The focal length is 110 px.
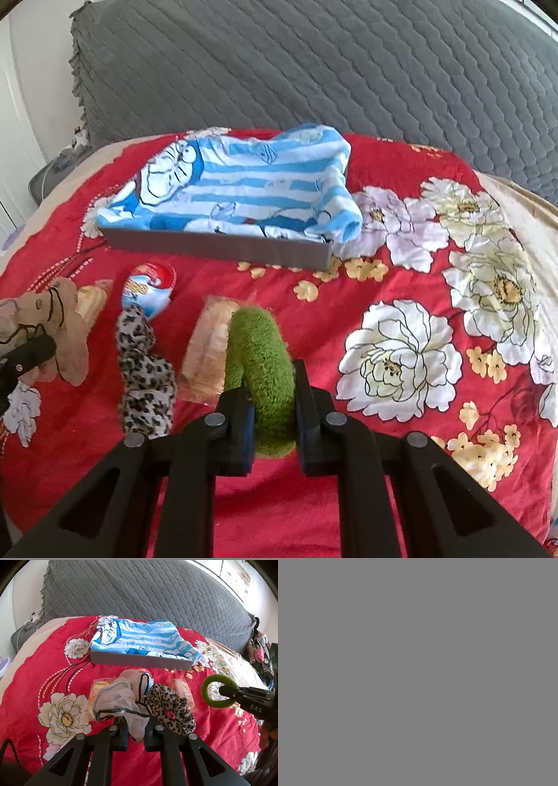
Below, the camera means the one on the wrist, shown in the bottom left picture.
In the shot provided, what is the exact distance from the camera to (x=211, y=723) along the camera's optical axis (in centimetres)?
19.4

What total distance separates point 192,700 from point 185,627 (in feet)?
2.142

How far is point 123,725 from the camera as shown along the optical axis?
0.084 meters

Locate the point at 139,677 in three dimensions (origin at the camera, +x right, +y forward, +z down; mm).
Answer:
(2, 128, -2)

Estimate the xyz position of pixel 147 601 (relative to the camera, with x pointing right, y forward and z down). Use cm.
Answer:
(6.3, 52.7, -47.0)

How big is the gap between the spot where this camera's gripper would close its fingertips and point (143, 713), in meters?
0.028

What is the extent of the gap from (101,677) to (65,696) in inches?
3.81

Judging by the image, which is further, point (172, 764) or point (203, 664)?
point (203, 664)

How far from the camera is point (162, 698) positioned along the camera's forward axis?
0.178m

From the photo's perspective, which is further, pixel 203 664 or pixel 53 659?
pixel 203 664

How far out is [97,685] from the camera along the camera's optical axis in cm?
20.3

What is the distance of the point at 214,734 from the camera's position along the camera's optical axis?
6.64 inches

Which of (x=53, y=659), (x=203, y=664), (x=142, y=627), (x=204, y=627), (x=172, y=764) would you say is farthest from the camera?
(x=204, y=627)

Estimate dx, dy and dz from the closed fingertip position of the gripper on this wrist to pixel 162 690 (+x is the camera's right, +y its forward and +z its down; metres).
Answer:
(0.044, 0.057, -0.015)

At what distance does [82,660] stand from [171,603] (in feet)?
2.072

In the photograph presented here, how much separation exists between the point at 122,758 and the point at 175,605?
786mm

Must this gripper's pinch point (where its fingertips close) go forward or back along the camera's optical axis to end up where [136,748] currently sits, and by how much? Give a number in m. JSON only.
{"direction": "forward", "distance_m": 0.022}

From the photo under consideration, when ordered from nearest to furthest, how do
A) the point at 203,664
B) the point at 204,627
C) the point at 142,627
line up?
the point at 203,664 < the point at 142,627 < the point at 204,627

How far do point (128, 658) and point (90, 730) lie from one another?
19.1 centimetres

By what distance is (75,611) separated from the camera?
0.491 m

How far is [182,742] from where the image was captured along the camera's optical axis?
0.217ft

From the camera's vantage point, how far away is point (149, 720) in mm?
93

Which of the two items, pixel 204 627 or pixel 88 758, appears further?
pixel 204 627

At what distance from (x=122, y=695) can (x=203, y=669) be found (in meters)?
0.324

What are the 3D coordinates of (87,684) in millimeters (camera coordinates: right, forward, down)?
(-113, 228, 13)

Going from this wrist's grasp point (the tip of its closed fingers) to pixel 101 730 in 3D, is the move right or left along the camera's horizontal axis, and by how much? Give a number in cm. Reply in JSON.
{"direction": "left", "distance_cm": 2.8}

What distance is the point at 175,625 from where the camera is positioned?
64.4 cm
